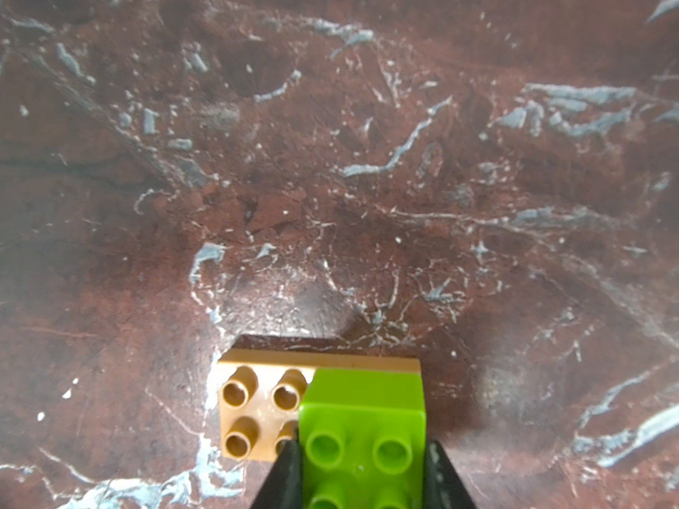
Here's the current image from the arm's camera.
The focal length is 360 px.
- From the camera's view, which side of the tan brick at [257, 409] faces away from the small lime green brick at [363, 409], right or left, so a sideways reach there won't hit the small lime green brick at [363, 409]?
- Left.
- A gripper sweeps horizontally across the image from the left edge to the right edge. Which does it pass first, the tan brick at [257, 409] or the small lime green brick at [363, 409]?
- The tan brick.
